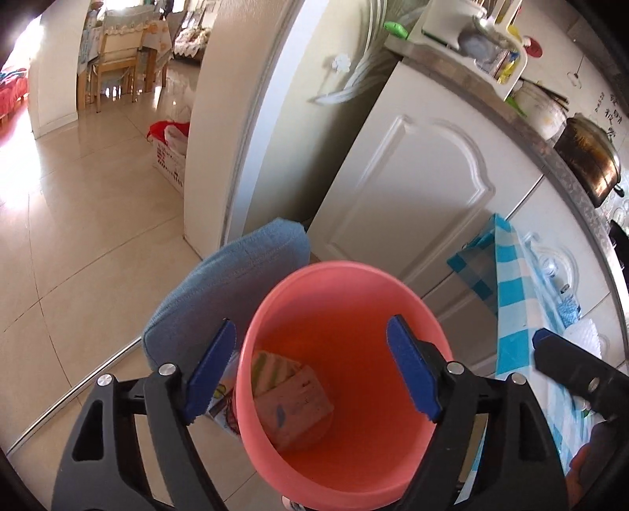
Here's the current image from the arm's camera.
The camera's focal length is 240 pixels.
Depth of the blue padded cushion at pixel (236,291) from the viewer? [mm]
The camera is 226 millimeters from the blue padded cushion at pixel (236,291).
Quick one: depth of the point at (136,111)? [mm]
Roughly 1246 millimeters from the viewpoint.
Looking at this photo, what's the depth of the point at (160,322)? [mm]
That's 171 millimeters.
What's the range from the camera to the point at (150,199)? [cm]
Roughly 81.9 centimeters from the viewpoint.
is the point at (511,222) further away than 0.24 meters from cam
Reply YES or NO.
YES
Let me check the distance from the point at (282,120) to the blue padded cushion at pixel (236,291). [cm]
They're about 37.5 centimeters apart.
